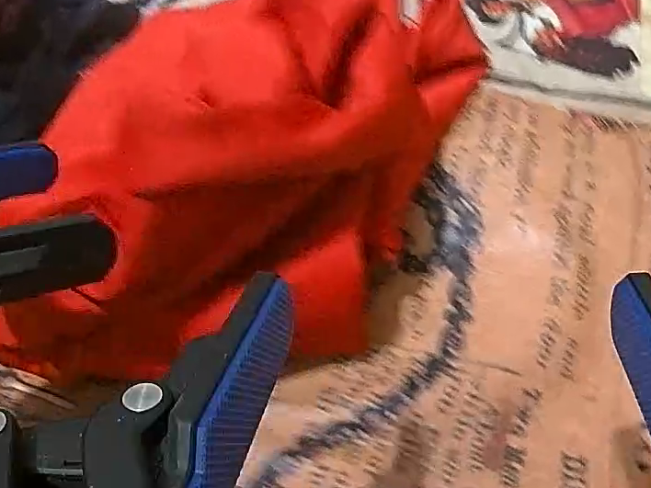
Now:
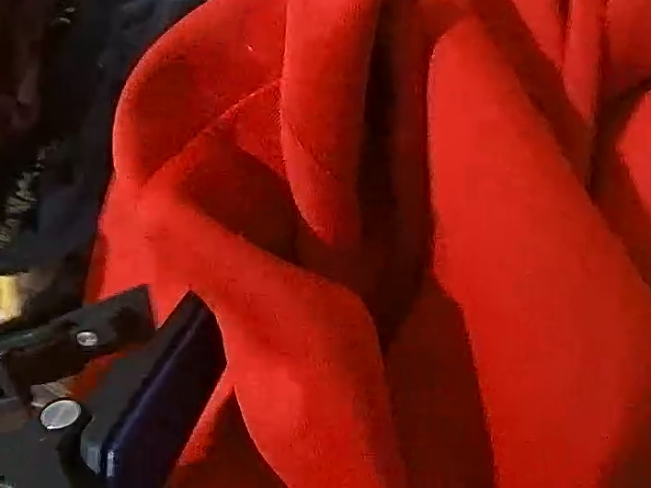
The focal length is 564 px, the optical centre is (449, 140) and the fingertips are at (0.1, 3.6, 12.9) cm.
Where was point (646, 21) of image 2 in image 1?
[434, 53]
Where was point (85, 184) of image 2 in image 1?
[21, 101]
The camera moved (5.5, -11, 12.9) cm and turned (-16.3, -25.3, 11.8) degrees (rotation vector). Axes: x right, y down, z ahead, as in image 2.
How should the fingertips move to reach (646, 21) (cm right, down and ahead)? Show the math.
In image 1: (434, 53)
Lens distortion: noticeable, but triangulation still works here
With the camera's turn undone = (434, 53) rotated by (16.3, 25.3, -11.8) degrees = (668, -165)
Parallax in y = -165 - 21 = -186 px
Pixels from centre = -165 - 140 = -305 px
Depth = (focal length × move down - pixels from centre × move ahead) / parallax = (564 × (-11) - (-305) × 12.9) / (-186) = (-6204 - (-3934.5)) / (-186) = -2269.5 / (-186) = 12.2 cm
Right of the camera ≈ 4.5 cm
Down from the camera ≈ -2.7 cm
Offset = (right, down, depth) - fingertips = (4.5, -2.7, 12.2) - (0.1, 3.6, 12.9) = (4.4, -6.3, -0.7) cm
Between the fingers? no
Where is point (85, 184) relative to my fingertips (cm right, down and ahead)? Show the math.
In image 1: (21, 101)
Lens distortion: too large to triangulate
Estimated depth ≈ 28.4 cm
Right of the camera ≈ -21.7 cm
Down from the camera ≈ 2.6 cm
Offset = (right, down, depth) - fingertips = (-21.7, 2.6, 28.4) - (0.1, 3.6, 12.9) = (-21.8, -1.0, 15.5) cm
Between the fingers? no
